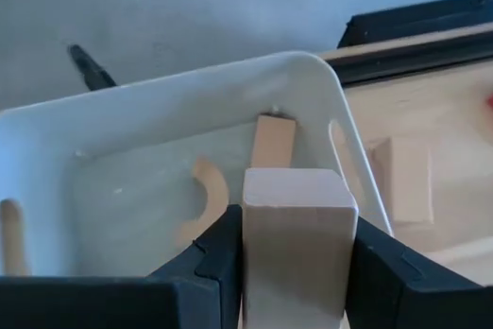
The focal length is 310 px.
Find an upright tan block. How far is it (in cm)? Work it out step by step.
Pixel: (298, 243)
Endpoints: (244, 251), (351, 251)
Size in pixels = 351 - 244 = 107 px
Physical size: about 2.8 cm
Distance from the camera = focal length * physical size / size in pixels = 310 * 2.8 / 107 = 8.1 cm
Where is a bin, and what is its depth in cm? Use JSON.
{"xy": [31, 150], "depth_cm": 18.3}
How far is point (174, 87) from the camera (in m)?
0.179
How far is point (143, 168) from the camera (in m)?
0.235
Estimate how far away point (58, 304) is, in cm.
3.5
